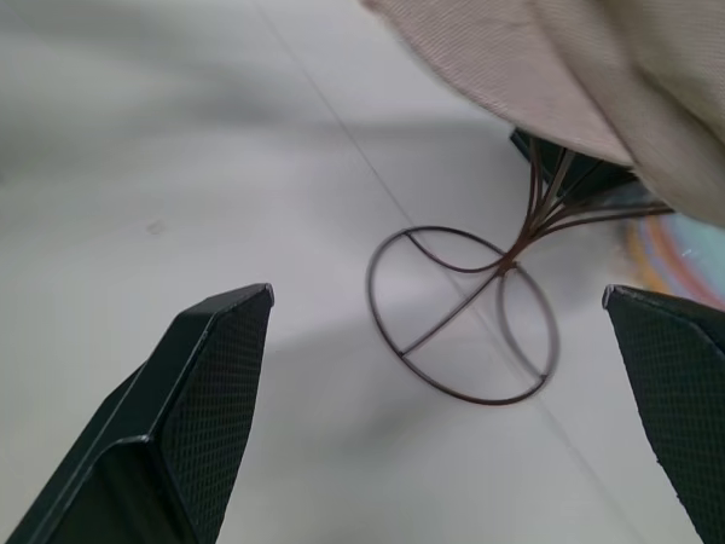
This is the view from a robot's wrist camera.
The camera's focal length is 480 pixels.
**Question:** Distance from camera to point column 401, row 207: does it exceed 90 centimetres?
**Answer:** No

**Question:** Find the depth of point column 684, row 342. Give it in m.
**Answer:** Estimated at 0.076 metres.

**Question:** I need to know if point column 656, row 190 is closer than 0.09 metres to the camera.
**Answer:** No

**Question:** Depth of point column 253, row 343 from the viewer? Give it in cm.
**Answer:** It's roughly 9.0 centimetres from the lens.

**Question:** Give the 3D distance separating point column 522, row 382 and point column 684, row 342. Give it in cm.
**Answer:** ~28.7 centimetres

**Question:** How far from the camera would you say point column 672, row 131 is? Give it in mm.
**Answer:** Point column 672, row 131 sits about 160 millimetres away.

